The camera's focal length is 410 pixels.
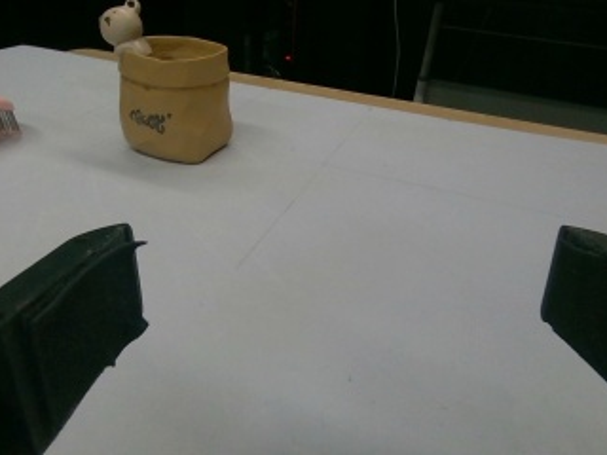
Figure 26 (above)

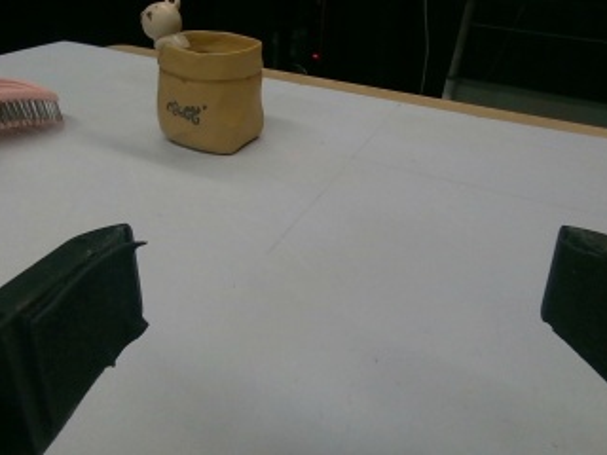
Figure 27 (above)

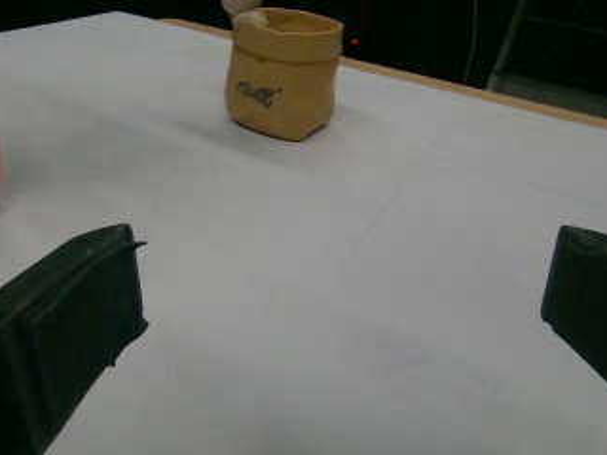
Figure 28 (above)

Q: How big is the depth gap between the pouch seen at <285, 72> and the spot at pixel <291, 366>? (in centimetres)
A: 11.9 centimetres
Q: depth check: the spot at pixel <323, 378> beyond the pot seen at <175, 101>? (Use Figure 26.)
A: nope
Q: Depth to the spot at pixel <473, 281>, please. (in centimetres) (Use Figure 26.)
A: 21.9 centimetres
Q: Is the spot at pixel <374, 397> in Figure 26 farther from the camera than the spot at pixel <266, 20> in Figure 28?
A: nope
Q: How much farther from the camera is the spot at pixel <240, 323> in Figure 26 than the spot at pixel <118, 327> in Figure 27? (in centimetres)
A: 11.0 centimetres
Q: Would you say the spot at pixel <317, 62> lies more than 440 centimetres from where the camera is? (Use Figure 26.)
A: nope
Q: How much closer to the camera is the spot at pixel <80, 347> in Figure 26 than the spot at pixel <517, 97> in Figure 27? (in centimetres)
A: 148.1 centimetres
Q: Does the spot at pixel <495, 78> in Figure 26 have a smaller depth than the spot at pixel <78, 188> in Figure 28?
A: nope
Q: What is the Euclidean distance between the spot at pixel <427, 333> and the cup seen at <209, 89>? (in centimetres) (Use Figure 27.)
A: 22.0 centimetres
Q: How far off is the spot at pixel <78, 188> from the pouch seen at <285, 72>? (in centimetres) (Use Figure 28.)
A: 15.0 centimetres
